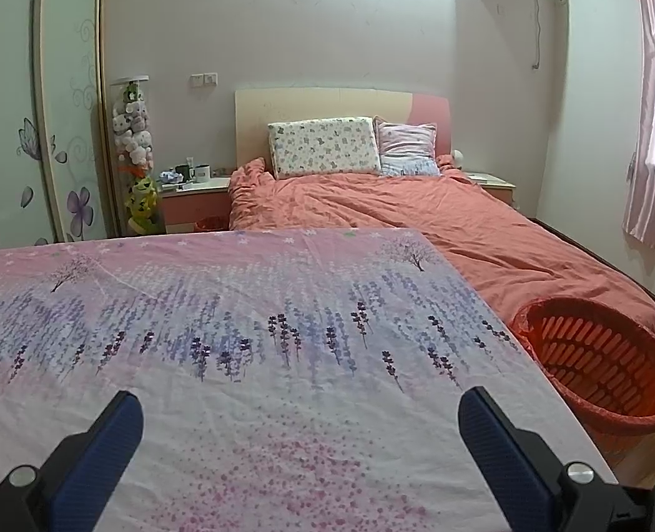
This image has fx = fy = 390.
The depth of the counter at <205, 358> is 36.2 centimeters.
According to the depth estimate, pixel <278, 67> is 225.2 centimeters from the camera.
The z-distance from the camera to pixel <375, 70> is 239.0 centimeters.
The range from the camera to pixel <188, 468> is 24.1 centimeters.
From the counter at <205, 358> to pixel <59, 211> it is 165.8 centimeters.
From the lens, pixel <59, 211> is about 149.5 centimeters away.
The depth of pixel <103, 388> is 30.6 centimeters.
